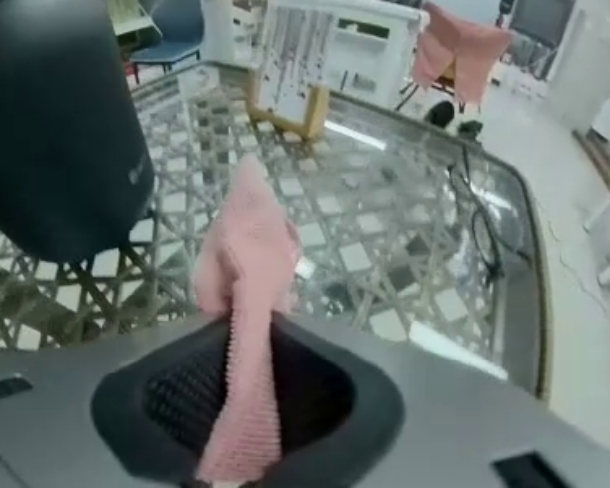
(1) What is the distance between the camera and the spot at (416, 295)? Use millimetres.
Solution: 191 mm.
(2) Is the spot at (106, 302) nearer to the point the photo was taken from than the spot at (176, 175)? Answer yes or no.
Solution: Yes.
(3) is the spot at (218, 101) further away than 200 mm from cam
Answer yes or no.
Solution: Yes.
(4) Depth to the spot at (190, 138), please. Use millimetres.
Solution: 259 mm.
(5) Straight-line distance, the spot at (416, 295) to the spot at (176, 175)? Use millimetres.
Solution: 246 mm.
